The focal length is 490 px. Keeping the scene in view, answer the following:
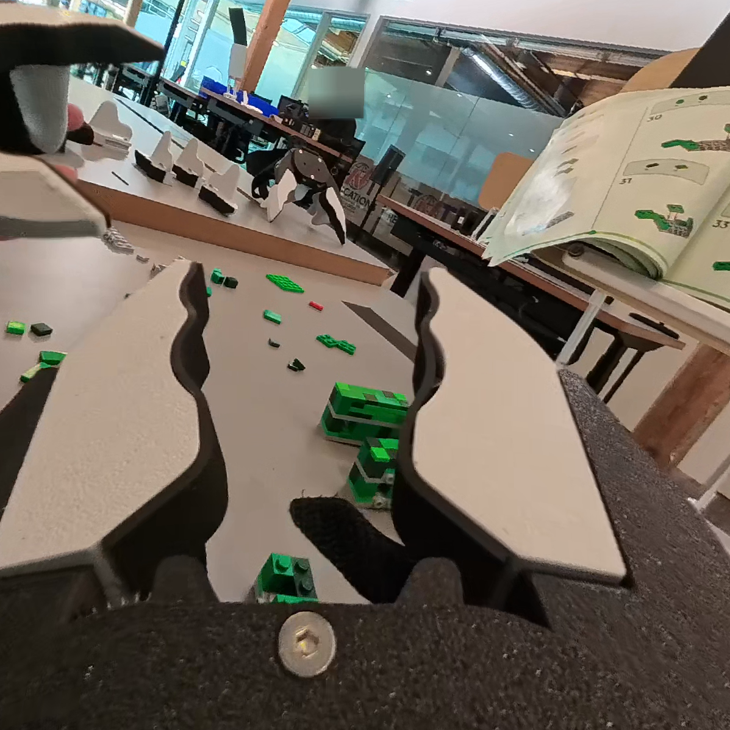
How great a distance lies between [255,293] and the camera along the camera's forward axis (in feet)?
1.548

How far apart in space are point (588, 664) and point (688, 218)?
1.337 ft

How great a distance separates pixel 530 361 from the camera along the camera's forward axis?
97 mm

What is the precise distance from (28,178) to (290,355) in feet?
0.896

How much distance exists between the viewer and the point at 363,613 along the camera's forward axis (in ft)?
0.183

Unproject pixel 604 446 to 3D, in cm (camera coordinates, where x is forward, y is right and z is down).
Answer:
(8.3, 3.6, 1.1)

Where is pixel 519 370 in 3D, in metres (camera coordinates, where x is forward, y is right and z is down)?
(0.095, 0.027, 0.000)

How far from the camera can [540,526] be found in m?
0.071

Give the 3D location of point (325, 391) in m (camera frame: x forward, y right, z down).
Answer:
(0.362, -0.033, 0.016)

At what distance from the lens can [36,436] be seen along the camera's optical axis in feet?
0.238

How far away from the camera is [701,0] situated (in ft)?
10.989

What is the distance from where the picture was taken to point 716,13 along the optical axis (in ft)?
10.841

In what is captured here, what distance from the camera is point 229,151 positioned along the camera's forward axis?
3.850 m

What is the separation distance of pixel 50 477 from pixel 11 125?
0.662 ft

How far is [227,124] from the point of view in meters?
3.735
